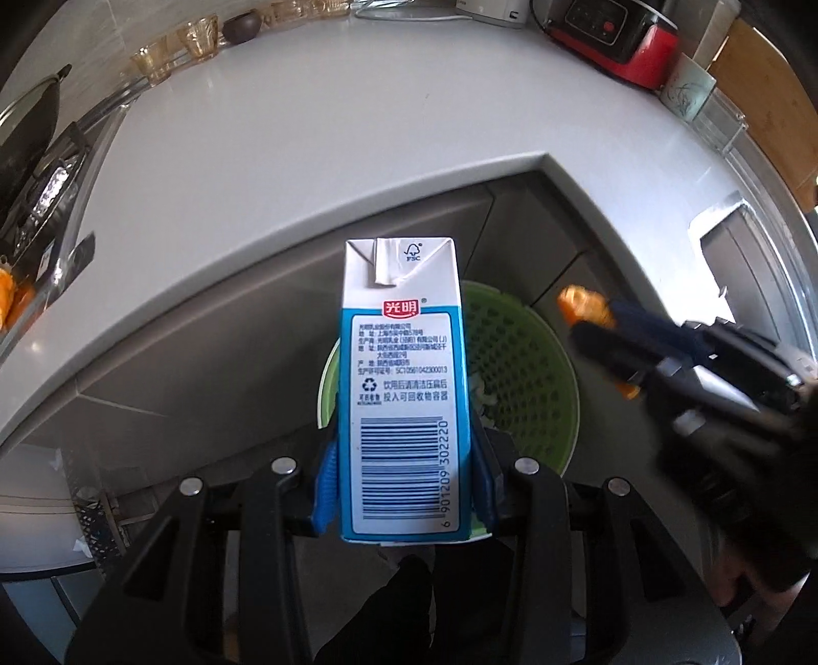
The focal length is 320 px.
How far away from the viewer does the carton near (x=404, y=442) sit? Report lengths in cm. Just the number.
8.7
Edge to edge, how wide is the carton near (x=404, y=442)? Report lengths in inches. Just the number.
1.5
